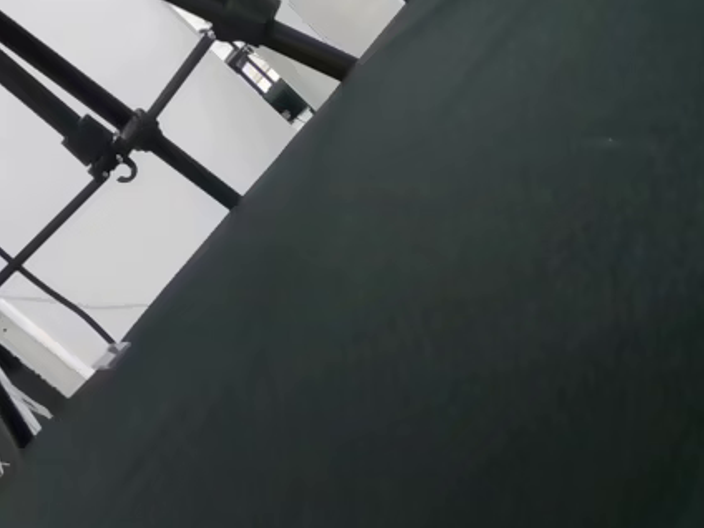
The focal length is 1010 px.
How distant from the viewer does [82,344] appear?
7.648 ft

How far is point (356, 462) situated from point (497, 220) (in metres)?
0.078

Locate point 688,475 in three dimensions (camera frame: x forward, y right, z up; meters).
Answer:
(0.139, 0.045, -0.029)

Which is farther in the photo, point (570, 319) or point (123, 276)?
point (123, 276)

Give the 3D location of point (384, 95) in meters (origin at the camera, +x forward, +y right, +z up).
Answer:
(0.517, 0.016, 0.086)

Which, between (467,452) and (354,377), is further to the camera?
(354,377)

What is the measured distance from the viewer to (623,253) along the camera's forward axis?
7.80 inches

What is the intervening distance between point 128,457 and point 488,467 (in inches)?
8.91

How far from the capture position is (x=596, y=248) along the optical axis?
0.209 metres

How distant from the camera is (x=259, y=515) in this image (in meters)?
0.241

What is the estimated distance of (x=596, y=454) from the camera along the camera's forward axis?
0.517 feet

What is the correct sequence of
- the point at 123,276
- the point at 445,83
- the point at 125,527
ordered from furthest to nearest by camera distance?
the point at 123,276 > the point at 445,83 > the point at 125,527

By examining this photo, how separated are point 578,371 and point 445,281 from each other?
83 mm

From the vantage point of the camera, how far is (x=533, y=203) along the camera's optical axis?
253 mm

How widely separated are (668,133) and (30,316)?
7.291ft

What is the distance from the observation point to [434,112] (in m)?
0.404

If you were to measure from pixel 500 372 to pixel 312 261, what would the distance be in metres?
0.185

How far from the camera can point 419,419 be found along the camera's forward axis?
213 millimetres

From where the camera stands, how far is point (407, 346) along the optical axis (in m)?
0.247

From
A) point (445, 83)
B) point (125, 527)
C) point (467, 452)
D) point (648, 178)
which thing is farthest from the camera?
point (445, 83)

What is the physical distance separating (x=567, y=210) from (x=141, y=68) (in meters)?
2.191

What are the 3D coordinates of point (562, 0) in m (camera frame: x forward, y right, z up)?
(0.375, 0.077, 0.097)

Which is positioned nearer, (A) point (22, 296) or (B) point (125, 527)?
(B) point (125, 527)
